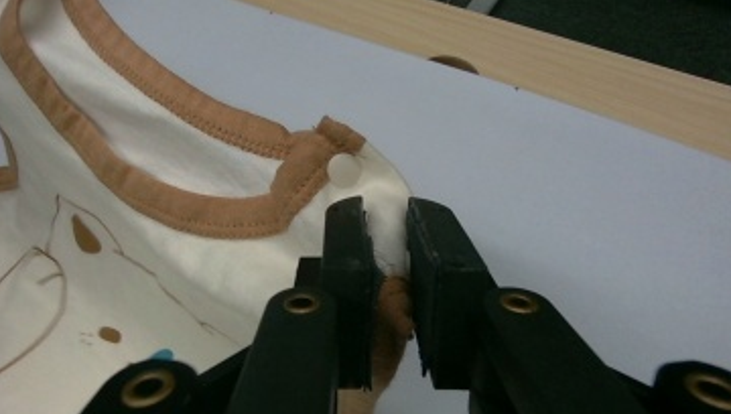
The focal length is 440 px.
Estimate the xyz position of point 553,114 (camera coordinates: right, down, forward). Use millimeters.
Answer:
(117, -58, 281)

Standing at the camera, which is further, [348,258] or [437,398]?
[437,398]

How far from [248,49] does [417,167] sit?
0.534 ft

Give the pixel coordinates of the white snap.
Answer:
(344, 169)

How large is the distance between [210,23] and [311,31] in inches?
3.31

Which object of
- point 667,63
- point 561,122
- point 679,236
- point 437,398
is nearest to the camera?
point 437,398

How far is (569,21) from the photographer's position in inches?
51.66

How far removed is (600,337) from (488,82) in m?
0.171

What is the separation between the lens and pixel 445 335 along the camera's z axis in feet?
0.248

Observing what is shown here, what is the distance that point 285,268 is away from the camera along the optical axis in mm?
108

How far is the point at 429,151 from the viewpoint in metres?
0.270

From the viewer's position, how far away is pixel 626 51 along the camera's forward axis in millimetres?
1242

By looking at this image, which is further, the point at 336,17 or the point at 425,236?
the point at 336,17

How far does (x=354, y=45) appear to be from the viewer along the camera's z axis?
12.75 inches

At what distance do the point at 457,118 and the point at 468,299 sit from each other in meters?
0.224

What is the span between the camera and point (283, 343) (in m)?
0.060

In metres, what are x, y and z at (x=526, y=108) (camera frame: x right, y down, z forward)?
(0.102, -0.063, 0.285)

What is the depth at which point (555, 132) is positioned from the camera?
0.899 ft
